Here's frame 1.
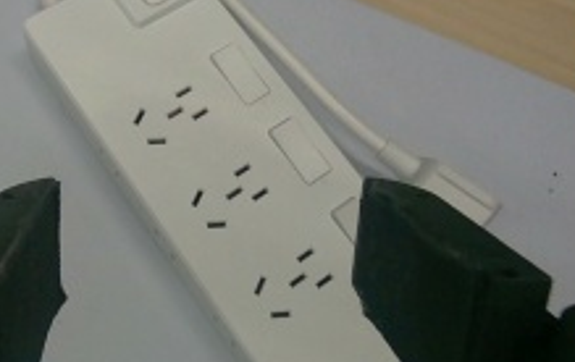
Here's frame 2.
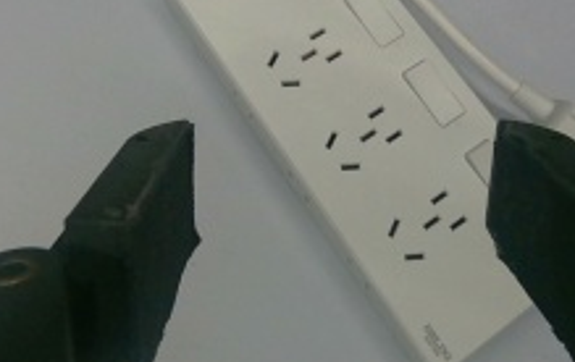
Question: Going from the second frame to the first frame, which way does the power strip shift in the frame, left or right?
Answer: Left.

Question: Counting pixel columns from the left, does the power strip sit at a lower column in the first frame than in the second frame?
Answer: Yes.

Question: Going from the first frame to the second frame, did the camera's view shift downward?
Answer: Yes.

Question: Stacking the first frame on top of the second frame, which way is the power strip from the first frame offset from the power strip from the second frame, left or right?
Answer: Left.

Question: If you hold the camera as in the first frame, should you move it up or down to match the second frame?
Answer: Down.

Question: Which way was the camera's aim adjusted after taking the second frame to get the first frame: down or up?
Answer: Up.

